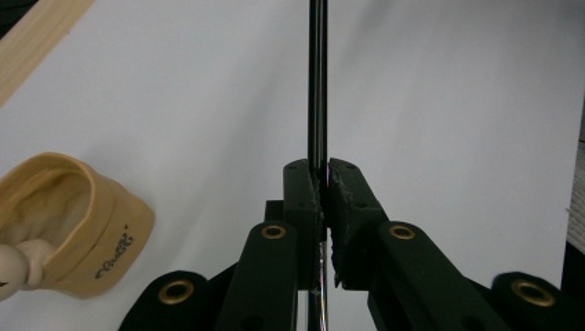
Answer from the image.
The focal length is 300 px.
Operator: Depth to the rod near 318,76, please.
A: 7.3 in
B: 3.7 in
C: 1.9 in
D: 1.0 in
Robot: B
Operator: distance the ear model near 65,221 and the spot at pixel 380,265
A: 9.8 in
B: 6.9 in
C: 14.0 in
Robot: A
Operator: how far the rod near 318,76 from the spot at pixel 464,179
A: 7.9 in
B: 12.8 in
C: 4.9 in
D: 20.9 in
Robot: A
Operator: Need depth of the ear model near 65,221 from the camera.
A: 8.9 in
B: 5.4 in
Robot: A
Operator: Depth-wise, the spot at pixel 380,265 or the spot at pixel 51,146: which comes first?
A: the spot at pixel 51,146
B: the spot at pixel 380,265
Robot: B
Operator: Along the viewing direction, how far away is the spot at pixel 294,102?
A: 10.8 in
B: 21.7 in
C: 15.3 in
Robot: A
